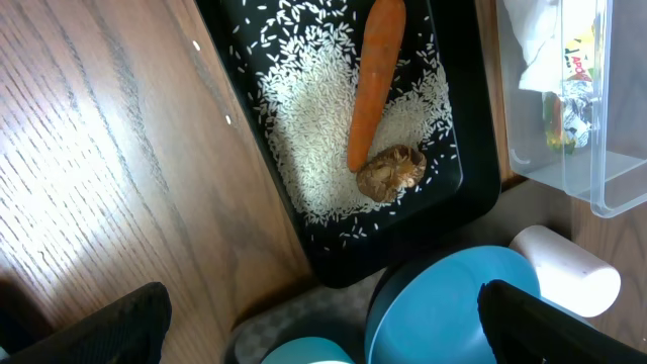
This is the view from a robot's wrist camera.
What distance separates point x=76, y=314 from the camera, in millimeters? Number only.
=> 255
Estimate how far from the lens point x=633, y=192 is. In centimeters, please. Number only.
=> 27.8
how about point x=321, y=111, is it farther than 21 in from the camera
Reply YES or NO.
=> NO
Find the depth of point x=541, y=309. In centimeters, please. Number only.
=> 7.3
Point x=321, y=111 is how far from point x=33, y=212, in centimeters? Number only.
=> 21.8
